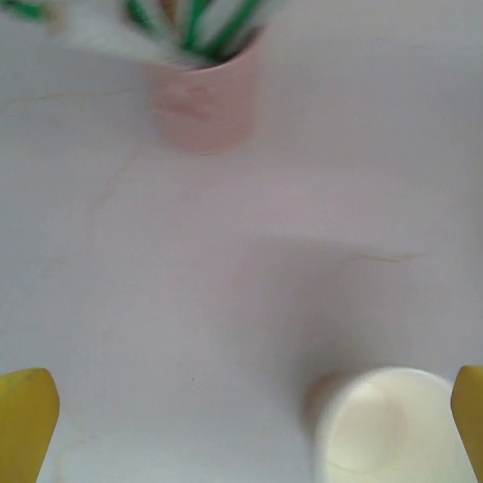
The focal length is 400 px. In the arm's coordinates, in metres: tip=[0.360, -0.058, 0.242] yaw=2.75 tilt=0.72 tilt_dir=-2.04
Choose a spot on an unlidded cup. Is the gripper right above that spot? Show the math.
Unlidded cup: pixel (202, 108)
Spot straight below the gripper: (233, 363)
Offset right in the image ≈ -0.024 m
Offset up in the image ≈ 0.175 m
Image right, in the arm's axes = (cos(yaw), sin(yaw)) = (cos(2.75), sin(2.75)) = (-0.924, 0.382)
Image up, in the arm's axes = (-sin(yaw), cos(yaw)) = (-0.382, -0.924)
Move = offset right · image right + offset up · image up = -0.024 · (-0.924, 0.382) + 0.175 · (-0.382, -0.924) = (-0.045, -0.171) m
New position = tip + move = (0.360, -0.058) + (-0.045, -0.171) = (0.315, -0.229) m
Distance to move = √((-0.045)² + (-0.171)²) = 0.177 m
Lined up (within 0.02 m)? 0.177 ≥ 0.02, so no
